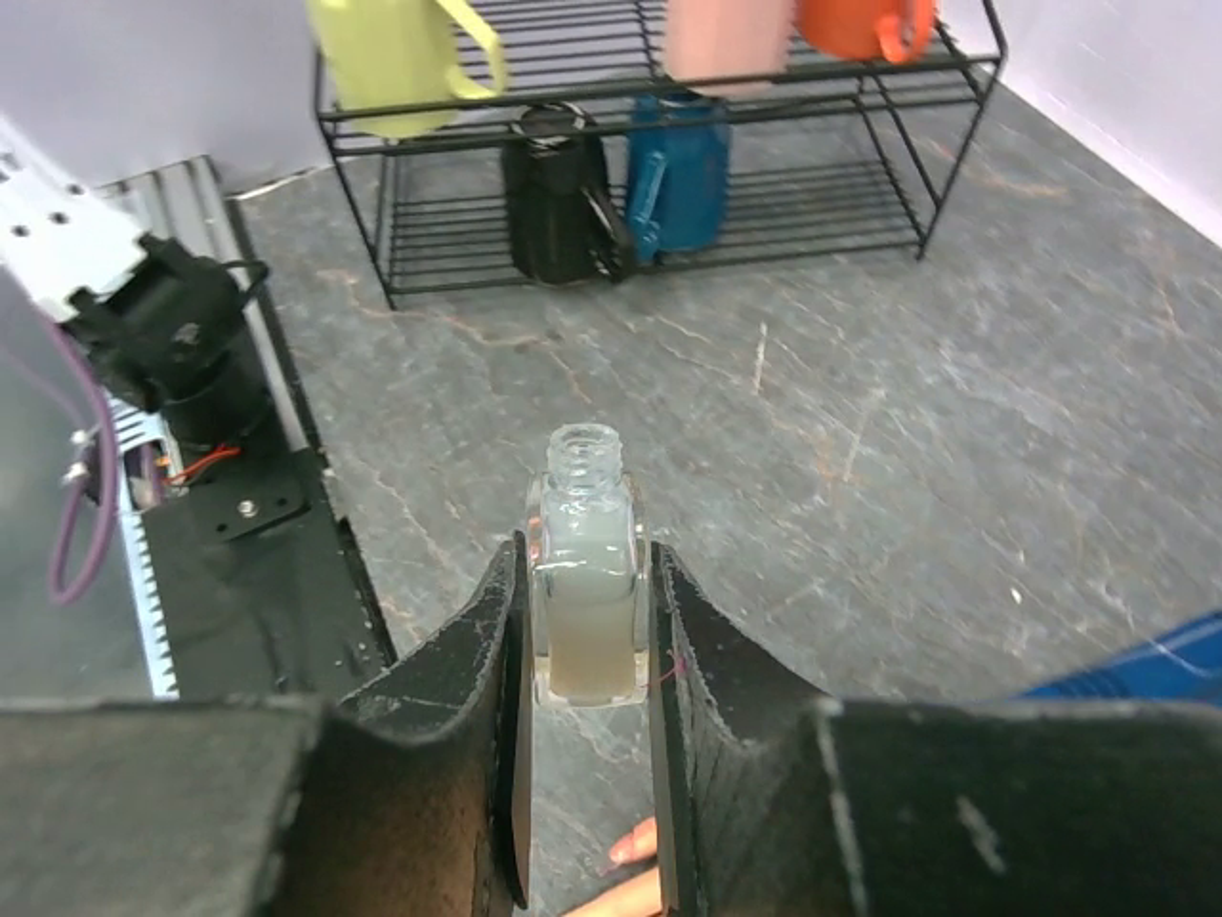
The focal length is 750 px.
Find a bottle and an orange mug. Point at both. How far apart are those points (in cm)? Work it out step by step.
Bottle: at (587, 539), depth ≈ 12.3 cm
Orange mug: at (854, 29), depth ≈ 48.7 cm
Offset in the image plane ≈ 34.0 cm
Depth offset = 48.7 − 12.3 = 36.4 cm
Straight-line distance = √(offset in the image plane² + depth offset²) = √(34.0² + 36.4²) = 49.8 cm
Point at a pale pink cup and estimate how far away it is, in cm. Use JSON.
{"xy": [715, 39], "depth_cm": 45.0}
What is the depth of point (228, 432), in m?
0.501
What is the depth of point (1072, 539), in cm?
47.1
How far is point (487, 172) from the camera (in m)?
0.661
